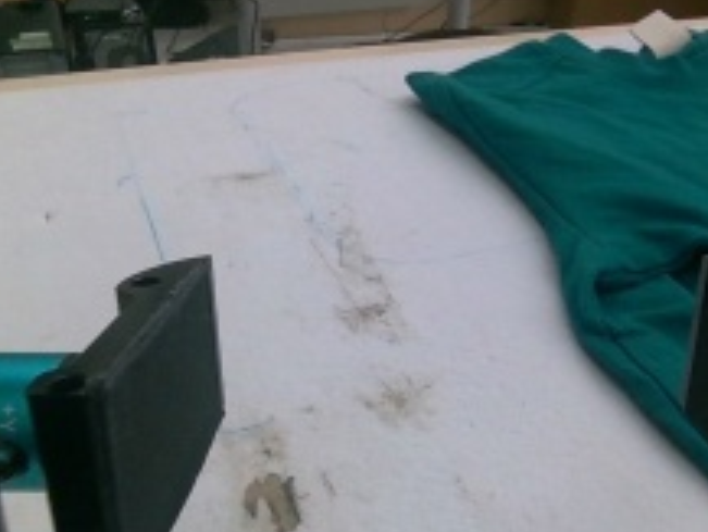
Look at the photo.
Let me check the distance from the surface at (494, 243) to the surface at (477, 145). They're about 6.7cm apart.
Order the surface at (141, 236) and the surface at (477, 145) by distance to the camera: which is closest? The surface at (141, 236), it seems.
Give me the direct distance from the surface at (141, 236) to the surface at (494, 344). Somewhere around 12.5cm.
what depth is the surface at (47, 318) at Around 20.7cm.
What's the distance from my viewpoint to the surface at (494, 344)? Roughly 19.7cm.
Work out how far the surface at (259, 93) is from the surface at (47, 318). My estimate is 18.9cm.
